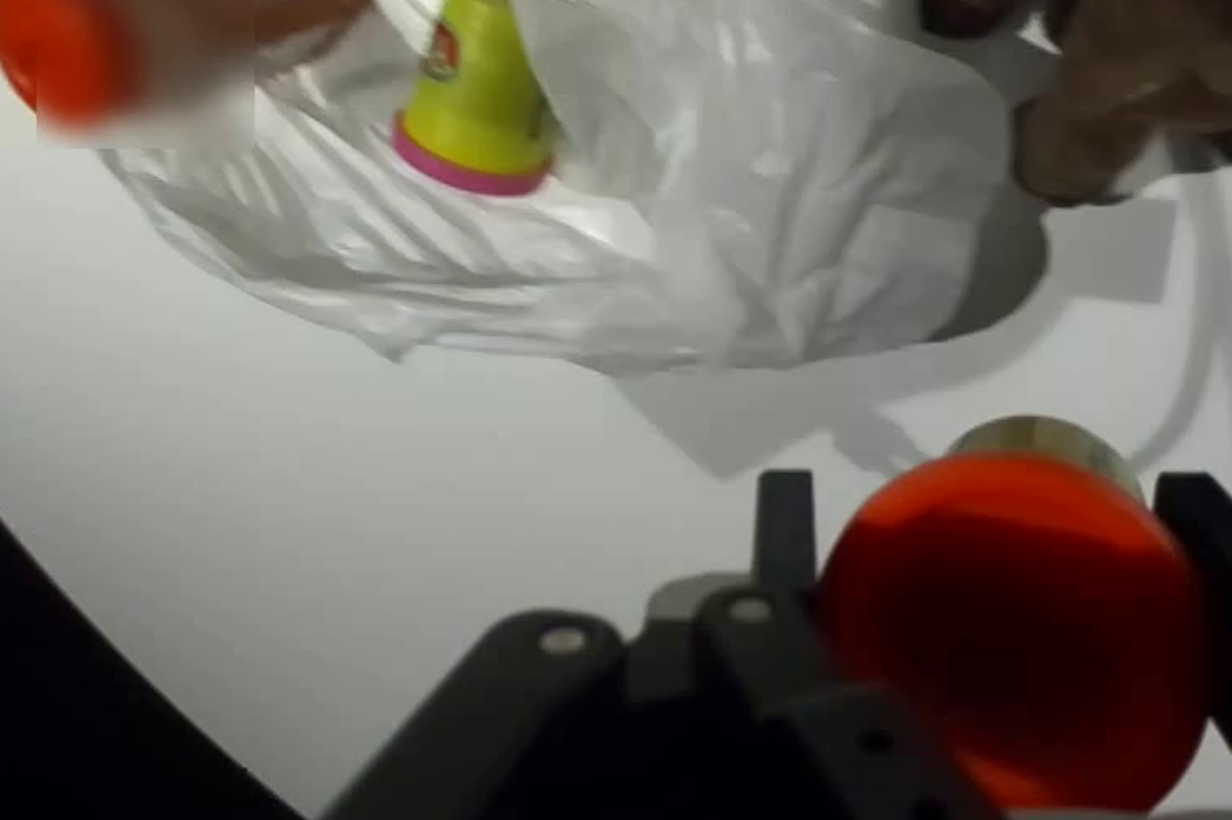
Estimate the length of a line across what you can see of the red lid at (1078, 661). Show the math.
True size ≈ 4.7 cm
Edge pixels: (882, 489), (1190, 760)
Size in the image = sqrt((1190 - 882)^2 + (760 - 489)^2) = 410 px
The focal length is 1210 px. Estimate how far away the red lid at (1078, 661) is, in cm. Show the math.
Depth = focal length * true size / size in the image = 1210 * 4.7 / 410 = 13.9 cm
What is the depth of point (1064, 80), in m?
0.256
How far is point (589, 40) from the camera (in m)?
0.342
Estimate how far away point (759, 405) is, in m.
0.429
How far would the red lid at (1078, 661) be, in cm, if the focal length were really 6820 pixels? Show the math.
Depth = focal length * true size / size in the image = 6820 * 4.7 / 410 = 78.2 cm
